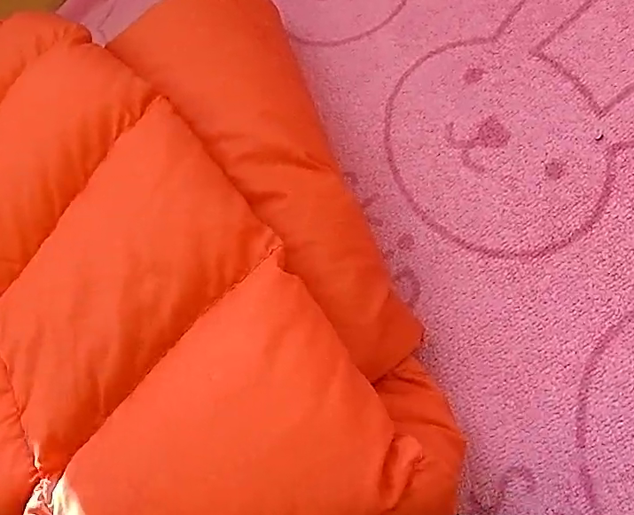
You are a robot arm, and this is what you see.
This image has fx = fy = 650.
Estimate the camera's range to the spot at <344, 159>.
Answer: 204 mm.
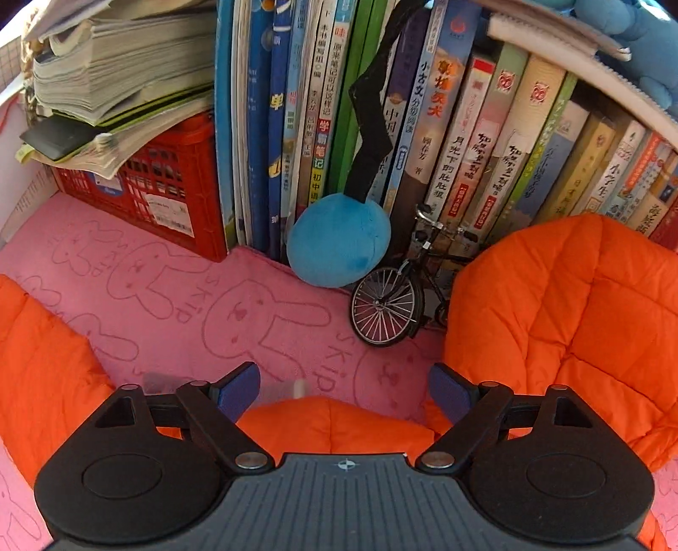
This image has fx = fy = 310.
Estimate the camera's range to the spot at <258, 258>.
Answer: 272 mm.
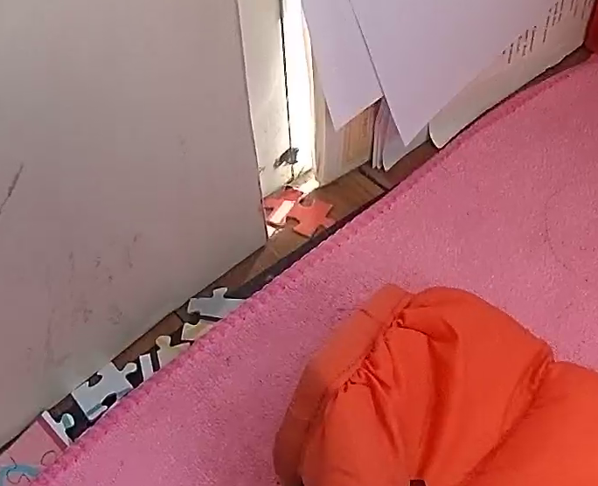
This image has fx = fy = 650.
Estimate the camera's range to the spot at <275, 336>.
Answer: 202 mm.
